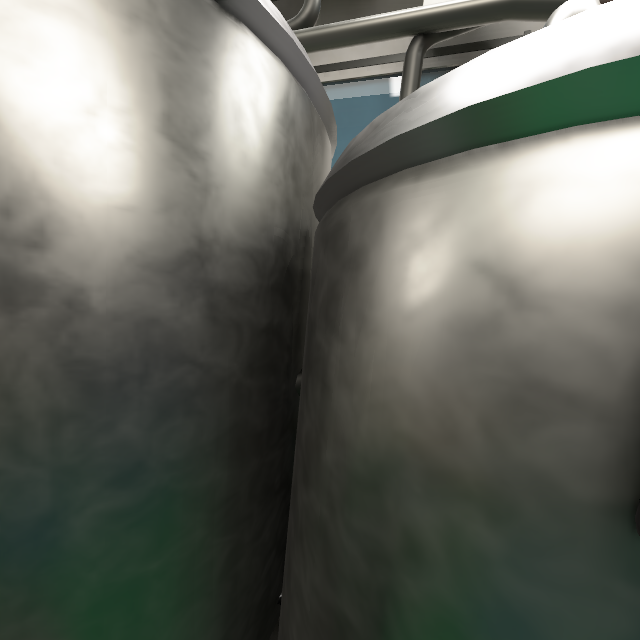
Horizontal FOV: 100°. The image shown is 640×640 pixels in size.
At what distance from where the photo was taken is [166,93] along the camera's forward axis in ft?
0.996

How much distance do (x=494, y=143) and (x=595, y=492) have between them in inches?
8.97

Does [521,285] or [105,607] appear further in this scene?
[105,607]

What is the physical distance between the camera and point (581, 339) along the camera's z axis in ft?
0.508

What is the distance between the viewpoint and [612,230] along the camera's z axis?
14.6 cm

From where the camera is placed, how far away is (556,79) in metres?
0.151

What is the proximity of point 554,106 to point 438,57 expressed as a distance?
89.23 inches

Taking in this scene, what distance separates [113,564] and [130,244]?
0.408 metres

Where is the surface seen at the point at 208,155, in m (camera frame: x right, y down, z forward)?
(-0.142, -0.209, 0.339)

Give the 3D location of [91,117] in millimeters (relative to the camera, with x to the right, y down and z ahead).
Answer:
(-236, -209, 275)

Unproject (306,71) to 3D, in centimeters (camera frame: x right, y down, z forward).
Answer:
(-2.2, -41.0, 44.0)

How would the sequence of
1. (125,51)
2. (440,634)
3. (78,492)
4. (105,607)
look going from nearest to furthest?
(440,634) < (125,51) < (78,492) < (105,607)

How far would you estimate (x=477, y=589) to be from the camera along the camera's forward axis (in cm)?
18.9

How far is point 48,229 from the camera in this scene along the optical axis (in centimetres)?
27.4

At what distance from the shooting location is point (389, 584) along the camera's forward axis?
23.5 cm

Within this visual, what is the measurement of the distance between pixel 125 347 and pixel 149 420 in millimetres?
100

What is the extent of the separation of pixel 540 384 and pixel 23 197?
1.540ft

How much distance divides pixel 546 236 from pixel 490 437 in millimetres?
134

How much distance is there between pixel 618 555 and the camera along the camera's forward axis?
0.151 meters

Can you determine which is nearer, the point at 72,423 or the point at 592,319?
the point at 592,319

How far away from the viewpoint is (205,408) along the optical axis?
15.17 inches

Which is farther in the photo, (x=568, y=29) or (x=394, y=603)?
(x=394, y=603)

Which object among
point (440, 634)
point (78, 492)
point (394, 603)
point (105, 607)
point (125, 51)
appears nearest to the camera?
point (440, 634)
